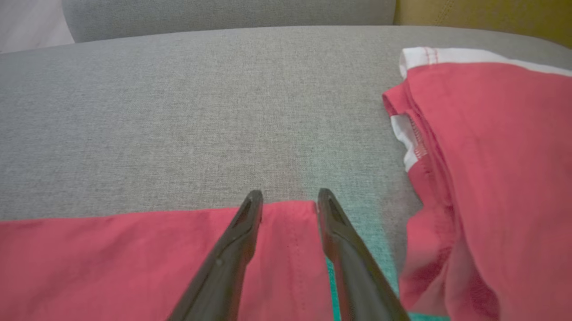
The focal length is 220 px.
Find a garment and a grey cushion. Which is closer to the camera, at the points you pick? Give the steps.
Garment: at (106, 268), depth ≈ 10.6 cm
Grey cushion: at (102, 19), depth ≈ 31.7 cm
Compare the depths: 10.6 < 31.7
Answer: garment
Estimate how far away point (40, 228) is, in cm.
11.2
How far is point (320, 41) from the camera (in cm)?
18.8
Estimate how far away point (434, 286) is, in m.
0.09
